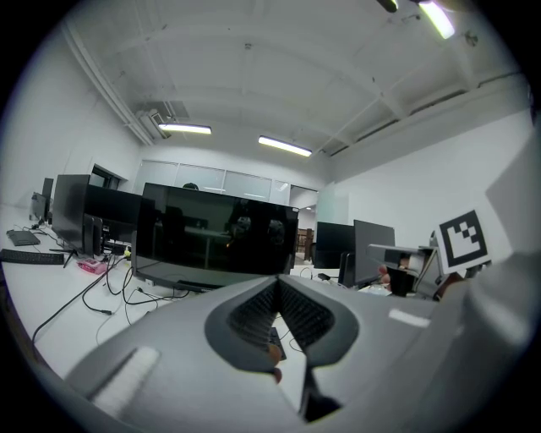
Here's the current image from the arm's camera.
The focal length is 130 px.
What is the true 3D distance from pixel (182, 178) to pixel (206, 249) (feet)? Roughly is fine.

Roughly 10 feet in a straight line.

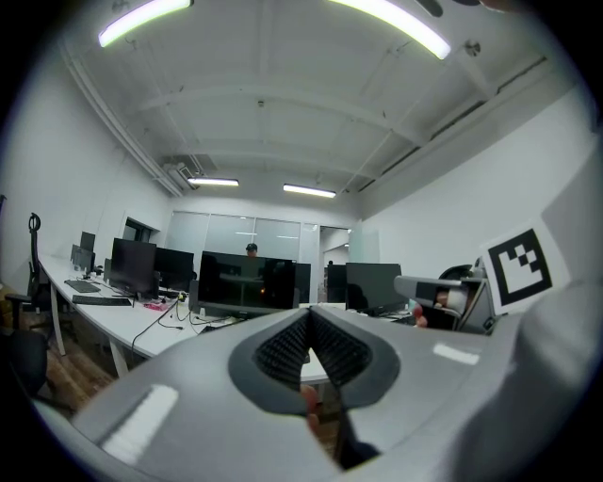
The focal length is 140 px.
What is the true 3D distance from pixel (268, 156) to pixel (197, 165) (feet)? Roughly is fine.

Roughly 5 feet in a straight line.

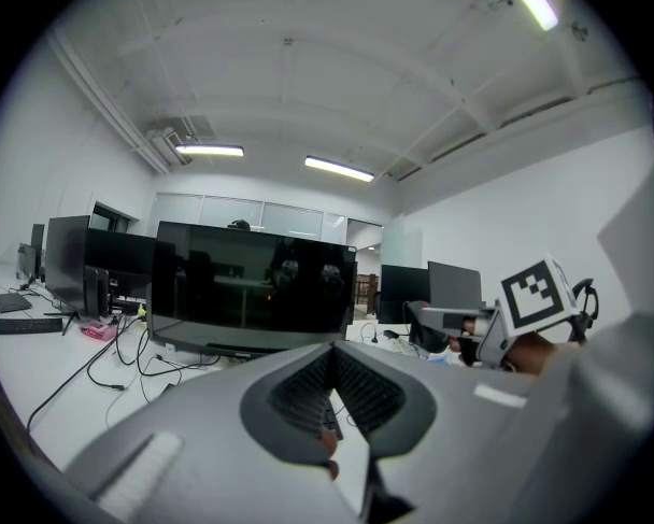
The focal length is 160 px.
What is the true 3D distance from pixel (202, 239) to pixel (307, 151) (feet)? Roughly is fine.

Roughly 12 feet in a straight line.

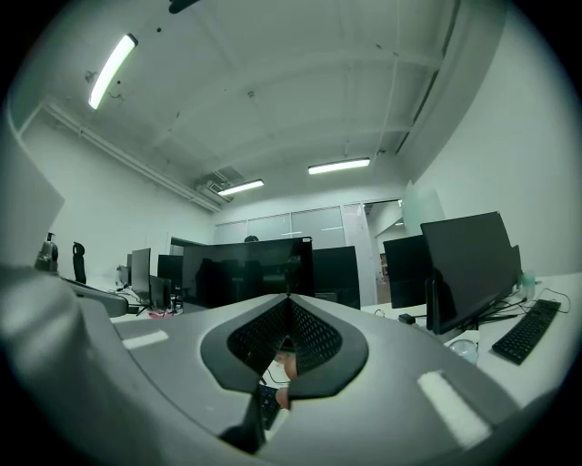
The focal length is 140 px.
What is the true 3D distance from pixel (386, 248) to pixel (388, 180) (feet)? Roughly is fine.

Roughly 10 feet in a straight line.

